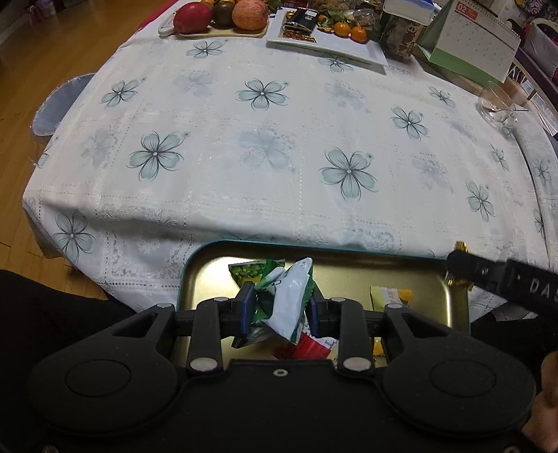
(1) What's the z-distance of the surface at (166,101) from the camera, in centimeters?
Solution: ~33.4 cm
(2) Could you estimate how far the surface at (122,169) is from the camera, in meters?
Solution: ~0.285 m
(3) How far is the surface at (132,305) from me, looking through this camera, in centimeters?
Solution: ~28.4 cm
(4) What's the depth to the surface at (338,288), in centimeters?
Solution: ~25.6 cm
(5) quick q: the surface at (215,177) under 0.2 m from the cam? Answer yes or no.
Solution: no
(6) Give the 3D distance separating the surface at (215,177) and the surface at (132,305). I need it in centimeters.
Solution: ~19.5 cm
